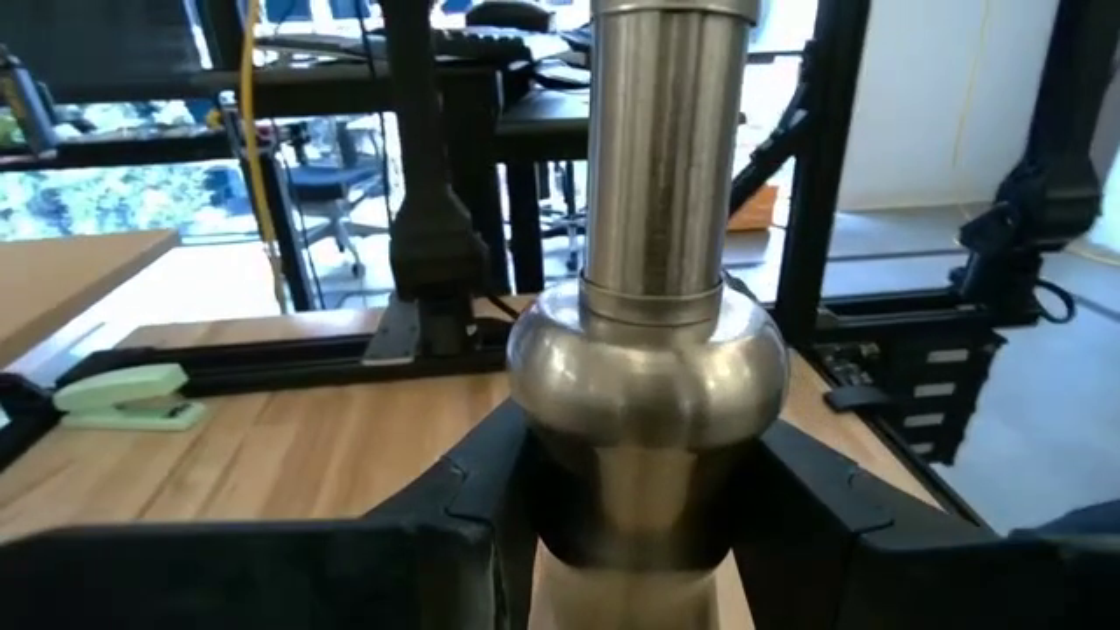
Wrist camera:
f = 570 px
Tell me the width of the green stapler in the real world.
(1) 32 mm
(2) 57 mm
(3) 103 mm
(2) 57 mm
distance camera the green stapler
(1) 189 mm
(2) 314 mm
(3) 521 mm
(3) 521 mm
